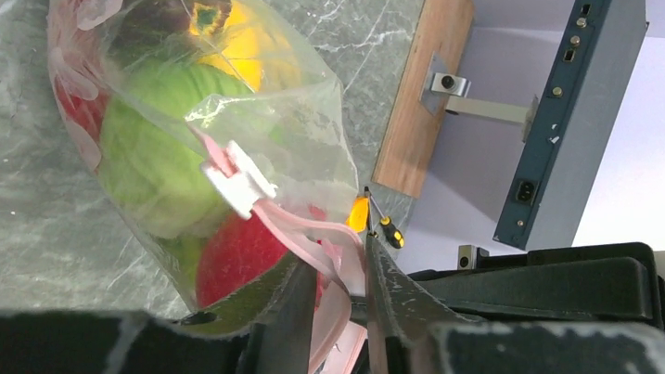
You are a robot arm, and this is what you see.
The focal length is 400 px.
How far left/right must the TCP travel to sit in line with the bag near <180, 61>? 74 millimetres to the left
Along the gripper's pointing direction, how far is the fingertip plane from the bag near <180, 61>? ~77 millimetres
